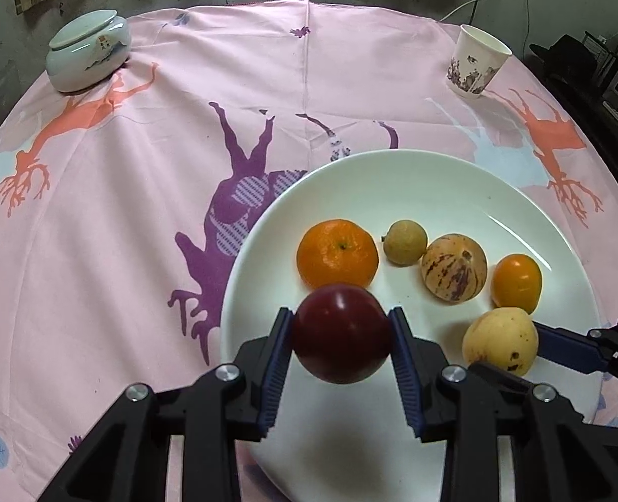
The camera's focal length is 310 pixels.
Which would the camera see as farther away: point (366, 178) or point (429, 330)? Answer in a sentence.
Out of point (366, 178) and point (429, 330), the one further from the camera is point (366, 178).
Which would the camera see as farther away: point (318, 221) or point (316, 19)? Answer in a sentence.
Out of point (318, 221) and point (316, 19), the one further from the camera is point (316, 19).
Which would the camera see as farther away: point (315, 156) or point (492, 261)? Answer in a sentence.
Out of point (315, 156) and point (492, 261), the one further from the camera is point (315, 156).
